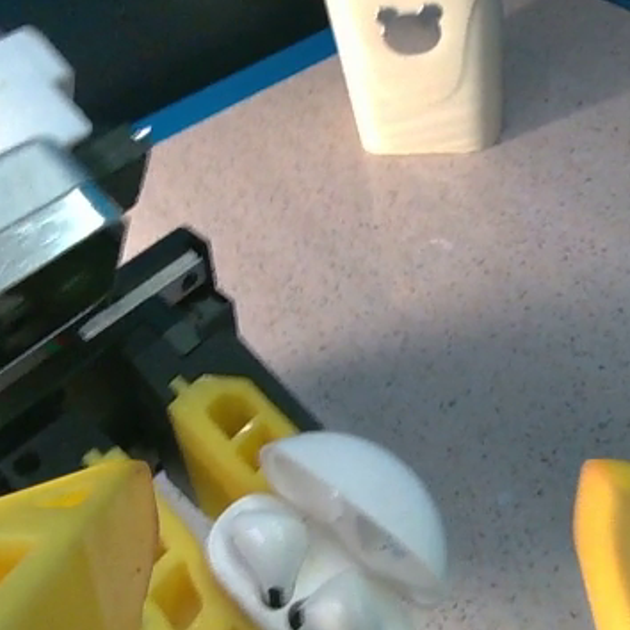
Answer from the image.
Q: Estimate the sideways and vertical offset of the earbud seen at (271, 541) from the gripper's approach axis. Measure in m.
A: 0.019 m to the left, then 0.046 m down.
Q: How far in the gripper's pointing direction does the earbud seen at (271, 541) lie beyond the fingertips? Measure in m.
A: Approximately 0.031 m.
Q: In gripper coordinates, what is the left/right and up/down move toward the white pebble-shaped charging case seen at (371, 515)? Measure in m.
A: 0.002 m to the right, then 0.035 m down.
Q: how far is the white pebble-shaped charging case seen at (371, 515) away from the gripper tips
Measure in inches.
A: Approximately 1.8 in.
